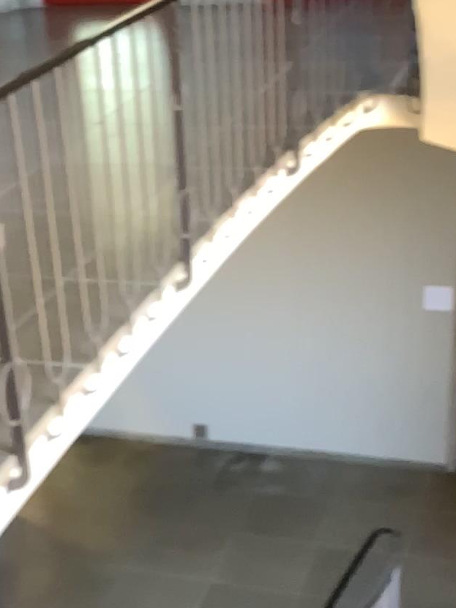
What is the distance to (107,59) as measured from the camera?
356 centimetres

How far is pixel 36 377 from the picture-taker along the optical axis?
3.57 meters

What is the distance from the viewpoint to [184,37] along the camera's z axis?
13.7 ft

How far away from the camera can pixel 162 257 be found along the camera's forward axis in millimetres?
4151

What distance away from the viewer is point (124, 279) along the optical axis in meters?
3.99

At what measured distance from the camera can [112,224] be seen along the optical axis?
367 centimetres

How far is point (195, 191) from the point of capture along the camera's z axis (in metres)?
4.28
